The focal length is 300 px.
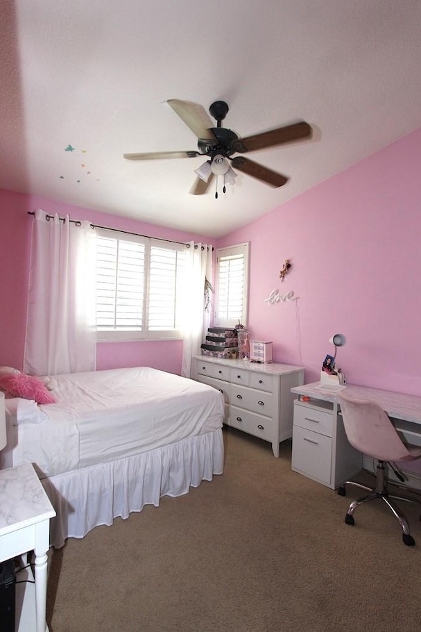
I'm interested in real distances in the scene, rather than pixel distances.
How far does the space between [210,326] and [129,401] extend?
2436 millimetres

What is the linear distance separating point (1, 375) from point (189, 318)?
2.28 m

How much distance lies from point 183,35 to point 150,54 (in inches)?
8.1

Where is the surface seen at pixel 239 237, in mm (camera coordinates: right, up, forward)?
(407, 1107, 4195)

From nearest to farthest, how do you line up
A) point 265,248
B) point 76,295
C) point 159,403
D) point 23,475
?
point 23,475
point 159,403
point 76,295
point 265,248

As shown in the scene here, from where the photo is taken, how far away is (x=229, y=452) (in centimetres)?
302

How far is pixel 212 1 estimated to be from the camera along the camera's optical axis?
1.41 m

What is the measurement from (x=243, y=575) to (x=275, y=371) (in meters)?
1.74

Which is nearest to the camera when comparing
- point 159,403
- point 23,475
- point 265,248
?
point 23,475

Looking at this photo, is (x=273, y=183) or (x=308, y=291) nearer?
(x=273, y=183)

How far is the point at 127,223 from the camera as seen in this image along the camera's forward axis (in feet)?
12.1

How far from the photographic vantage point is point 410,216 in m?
2.53

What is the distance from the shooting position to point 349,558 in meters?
1.71

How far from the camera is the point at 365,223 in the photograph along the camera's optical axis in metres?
2.81

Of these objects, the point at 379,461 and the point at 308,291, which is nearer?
the point at 379,461

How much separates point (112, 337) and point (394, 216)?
10.2 ft

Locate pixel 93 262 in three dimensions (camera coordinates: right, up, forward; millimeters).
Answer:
(-1291, 594, 3270)

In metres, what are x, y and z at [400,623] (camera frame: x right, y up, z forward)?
(0.86, -1.40, 1.35)

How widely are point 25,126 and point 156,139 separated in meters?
0.91

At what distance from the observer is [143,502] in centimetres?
210

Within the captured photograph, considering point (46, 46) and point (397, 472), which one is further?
point (397, 472)

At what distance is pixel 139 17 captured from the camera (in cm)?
145

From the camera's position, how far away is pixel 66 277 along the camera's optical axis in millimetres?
3036
